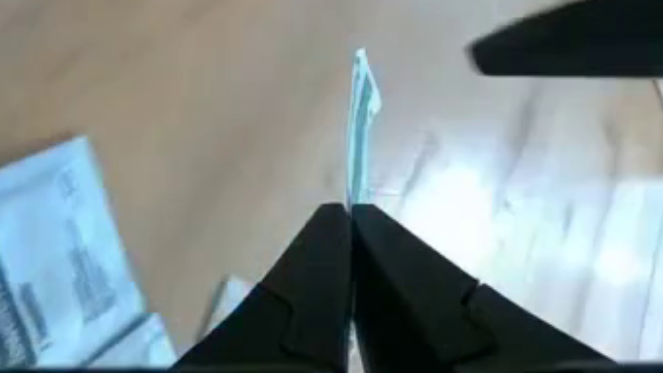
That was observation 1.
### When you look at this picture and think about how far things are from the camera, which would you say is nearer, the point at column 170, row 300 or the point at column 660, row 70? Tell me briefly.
Should be the point at column 660, row 70.

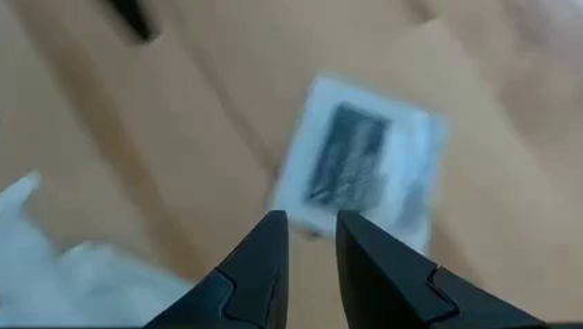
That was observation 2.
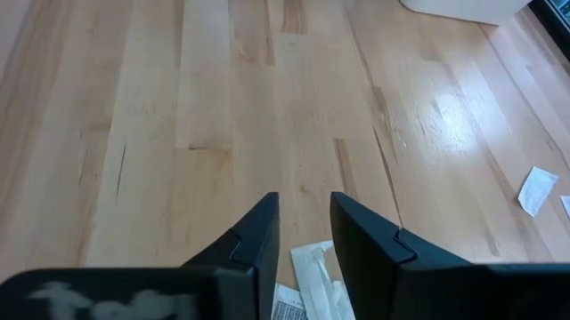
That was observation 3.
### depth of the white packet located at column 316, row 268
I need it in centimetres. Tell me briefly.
Around 19.9 cm.

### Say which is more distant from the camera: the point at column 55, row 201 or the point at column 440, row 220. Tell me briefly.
Probably the point at column 440, row 220.

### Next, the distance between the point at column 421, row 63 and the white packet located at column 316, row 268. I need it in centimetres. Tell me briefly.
It's about 26.8 cm.

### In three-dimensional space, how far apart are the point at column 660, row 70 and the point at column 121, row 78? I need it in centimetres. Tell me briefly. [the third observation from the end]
approx 11.9 cm

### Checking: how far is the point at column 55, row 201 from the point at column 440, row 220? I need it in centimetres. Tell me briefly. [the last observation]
My estimate is 28.3 cm.

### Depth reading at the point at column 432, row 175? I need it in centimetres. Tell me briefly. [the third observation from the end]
Its depth is about 24.2 cm.

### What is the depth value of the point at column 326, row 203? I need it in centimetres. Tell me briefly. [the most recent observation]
Roughly 22.5 cm.

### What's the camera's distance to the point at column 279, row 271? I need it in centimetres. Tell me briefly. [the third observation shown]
It's roughly 19.3 cm from the lens.

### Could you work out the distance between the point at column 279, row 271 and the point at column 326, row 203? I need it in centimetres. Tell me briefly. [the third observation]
~6.3 cm

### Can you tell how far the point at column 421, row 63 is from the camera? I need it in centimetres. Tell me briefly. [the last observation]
33.5 cm from the camera.

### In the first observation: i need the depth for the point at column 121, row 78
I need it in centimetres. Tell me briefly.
Somewhere near 14.4 cm.

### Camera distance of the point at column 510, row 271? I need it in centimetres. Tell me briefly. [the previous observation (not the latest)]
That's 16.1 cm.

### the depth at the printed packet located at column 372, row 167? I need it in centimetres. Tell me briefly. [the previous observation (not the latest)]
Somewhere near 15.8 cm.

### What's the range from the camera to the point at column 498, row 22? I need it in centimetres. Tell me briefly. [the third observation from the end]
Close to 27.6 cm.

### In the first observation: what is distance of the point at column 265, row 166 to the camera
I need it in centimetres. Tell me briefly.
It's 17.9 cm away.

